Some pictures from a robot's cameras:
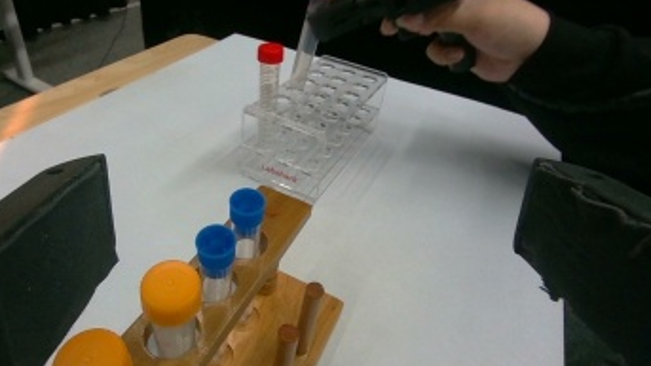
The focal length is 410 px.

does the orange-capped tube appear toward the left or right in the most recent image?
left

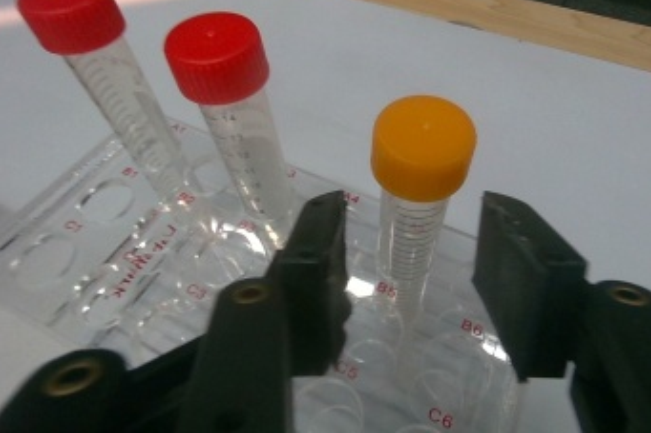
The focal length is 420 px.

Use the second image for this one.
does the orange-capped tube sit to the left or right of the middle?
right

